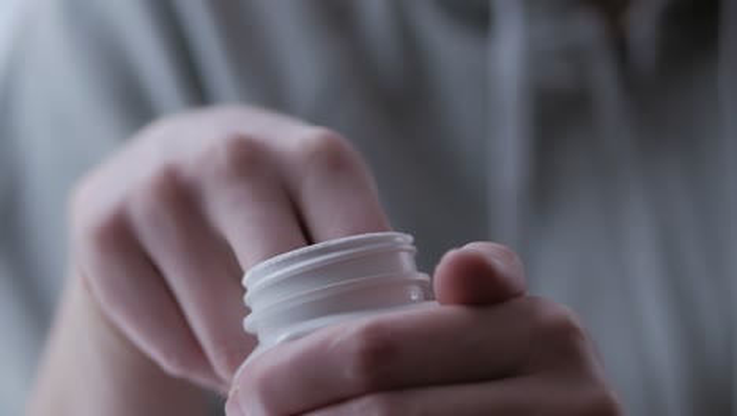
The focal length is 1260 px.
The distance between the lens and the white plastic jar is 304mm.
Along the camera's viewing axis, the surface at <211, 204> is 375mm out.
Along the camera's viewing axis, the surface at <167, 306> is 390mm out.
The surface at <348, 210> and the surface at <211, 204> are 47mm apart.
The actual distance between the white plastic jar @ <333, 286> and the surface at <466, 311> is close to 34mm.
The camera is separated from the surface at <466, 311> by 310mm.
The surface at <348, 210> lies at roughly 353mm from the camera.
